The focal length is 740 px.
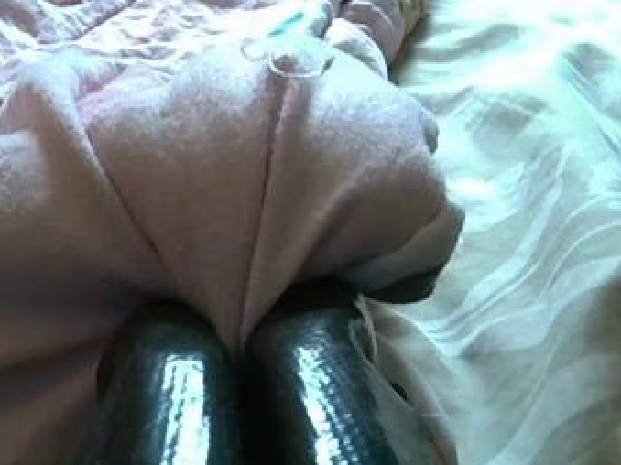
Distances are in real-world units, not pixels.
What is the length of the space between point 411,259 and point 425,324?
132 millimetres

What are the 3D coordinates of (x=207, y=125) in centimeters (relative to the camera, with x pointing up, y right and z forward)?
(1.3, -1.3, 8.9)

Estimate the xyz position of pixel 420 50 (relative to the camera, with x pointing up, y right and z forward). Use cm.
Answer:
(9.9, 5.8, 42.4)

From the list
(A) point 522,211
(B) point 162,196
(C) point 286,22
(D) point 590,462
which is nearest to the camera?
(B) point 162,196

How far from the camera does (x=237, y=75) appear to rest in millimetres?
94

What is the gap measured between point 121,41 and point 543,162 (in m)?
0.238

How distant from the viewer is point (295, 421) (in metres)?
0.064

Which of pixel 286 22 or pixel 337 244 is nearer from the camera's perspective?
pixel 337 244

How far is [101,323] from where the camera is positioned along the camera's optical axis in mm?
92

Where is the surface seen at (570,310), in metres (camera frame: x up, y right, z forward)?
(-0.021, 0.069, 0.207)

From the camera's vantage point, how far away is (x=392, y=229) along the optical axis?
9.0cm

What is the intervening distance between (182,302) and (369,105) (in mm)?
35

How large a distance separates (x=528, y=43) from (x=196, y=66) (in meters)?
0.346

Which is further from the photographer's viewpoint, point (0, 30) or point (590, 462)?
point (0, 30)

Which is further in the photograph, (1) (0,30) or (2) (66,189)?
(1) (0,30)

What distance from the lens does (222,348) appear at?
0.255 ft

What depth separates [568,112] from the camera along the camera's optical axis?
0.325 meters

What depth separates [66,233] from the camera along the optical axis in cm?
8.7

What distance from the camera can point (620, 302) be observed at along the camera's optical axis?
0.202m

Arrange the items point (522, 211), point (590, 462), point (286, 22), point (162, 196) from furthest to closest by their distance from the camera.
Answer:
1. point (286, 22)
2. point (522, 211)
3. point (590, 462)
4. point (162, 196)

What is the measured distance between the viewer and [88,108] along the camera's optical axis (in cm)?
9.8

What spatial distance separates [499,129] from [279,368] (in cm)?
26.6
